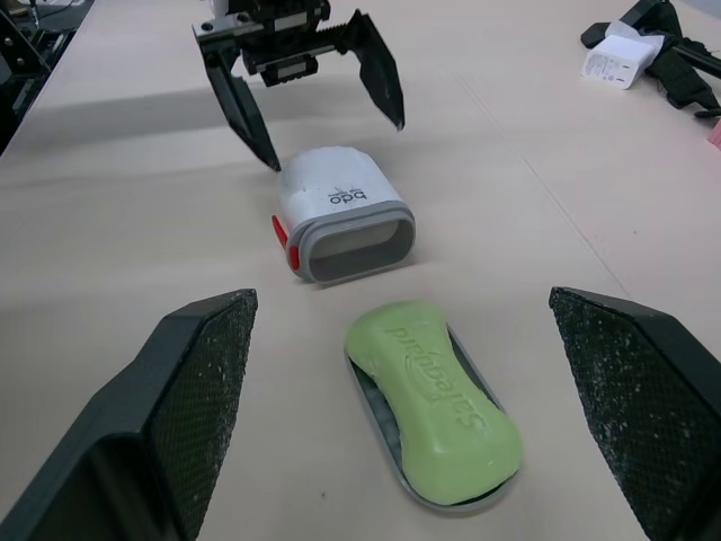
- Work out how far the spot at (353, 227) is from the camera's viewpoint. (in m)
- 0.237 metres
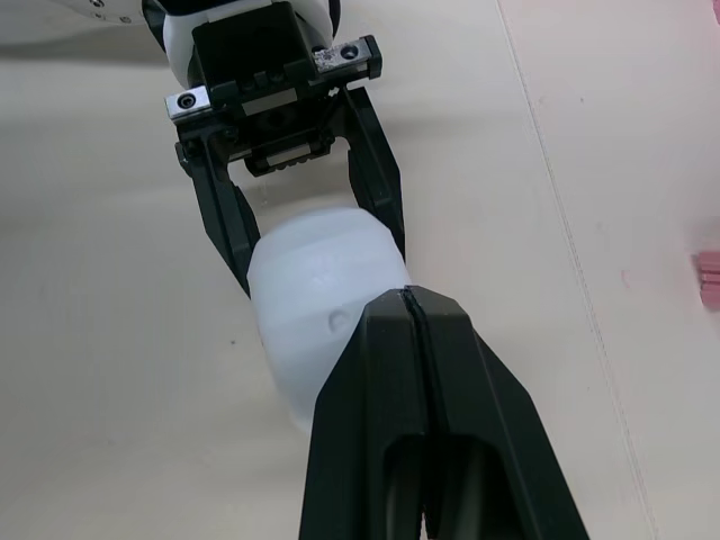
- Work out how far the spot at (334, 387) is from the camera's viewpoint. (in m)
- 0.068 metres
